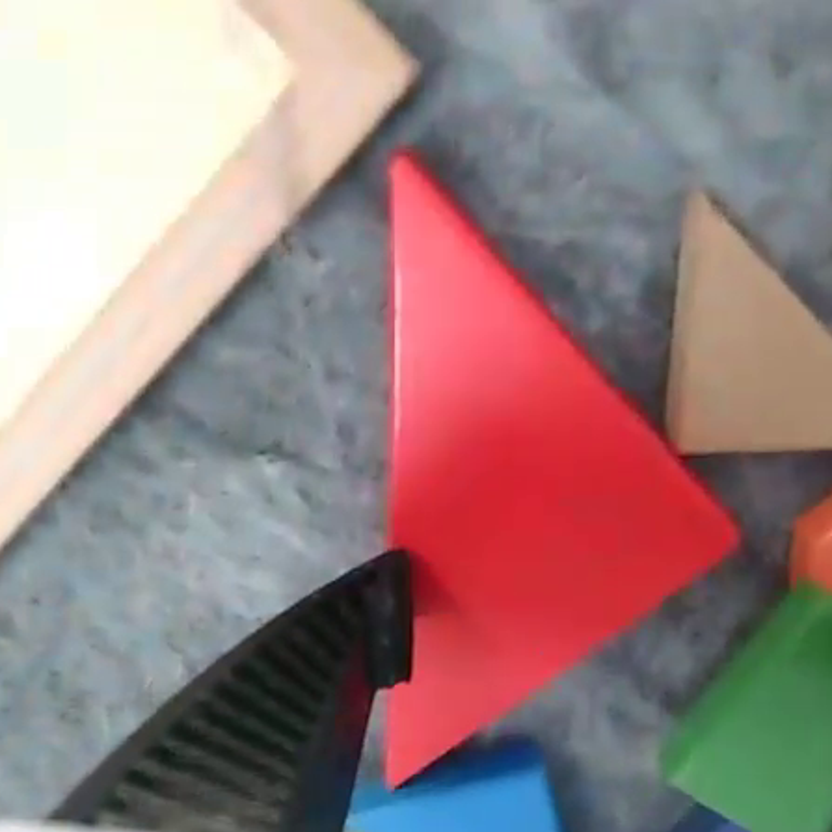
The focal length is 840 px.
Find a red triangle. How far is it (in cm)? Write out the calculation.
Pixel: (509, 557)
Opposite edges: (390, 470), (692, 473)
Size in pixels = sqrt((692 - 390)^2 + (473 - 470)^2) = 302 px
Real size: about 4.2 cm
Depth = focal length * real size / size in pixels = 840 * 4.2 / 302 = 11.7 cm
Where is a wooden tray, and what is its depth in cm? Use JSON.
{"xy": [138, 352], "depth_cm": 11.3}
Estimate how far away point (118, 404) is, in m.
0.113
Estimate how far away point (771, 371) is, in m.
0.111
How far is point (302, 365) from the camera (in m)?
0.120
